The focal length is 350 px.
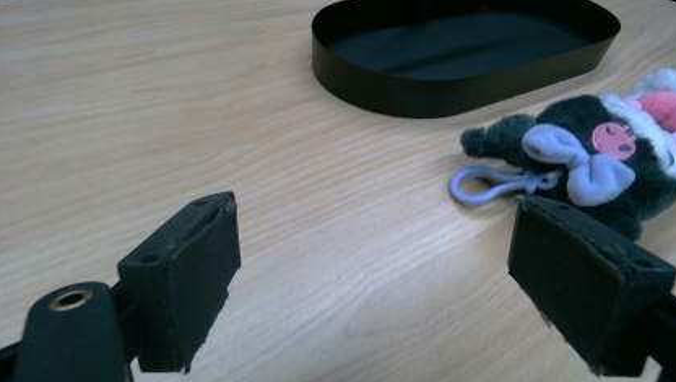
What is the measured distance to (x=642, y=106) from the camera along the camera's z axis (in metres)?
0.18

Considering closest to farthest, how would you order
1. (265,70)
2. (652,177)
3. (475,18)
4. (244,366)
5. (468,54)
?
(244,366) → (652,177) → (265,70) → (468,54) → (475,18)

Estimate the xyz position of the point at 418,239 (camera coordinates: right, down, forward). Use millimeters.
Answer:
(40, 24, 177)

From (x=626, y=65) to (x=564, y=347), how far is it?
312 mm

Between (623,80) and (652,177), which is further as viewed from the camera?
(623,80)

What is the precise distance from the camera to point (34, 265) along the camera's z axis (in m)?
0.16

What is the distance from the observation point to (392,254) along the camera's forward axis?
0.17 meters

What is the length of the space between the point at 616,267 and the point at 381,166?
15.6 cm

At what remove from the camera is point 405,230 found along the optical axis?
18.1cm

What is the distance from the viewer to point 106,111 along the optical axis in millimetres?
241

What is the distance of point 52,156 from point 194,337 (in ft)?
0.65

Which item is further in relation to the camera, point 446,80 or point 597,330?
point 446,80

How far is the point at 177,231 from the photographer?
0.242 feet

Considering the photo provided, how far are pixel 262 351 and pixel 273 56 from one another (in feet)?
0.81

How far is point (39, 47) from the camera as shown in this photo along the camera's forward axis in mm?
302

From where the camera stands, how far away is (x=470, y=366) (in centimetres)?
13.5

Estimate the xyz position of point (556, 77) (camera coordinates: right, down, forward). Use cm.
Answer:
(18.0, -9.4, 28.6)
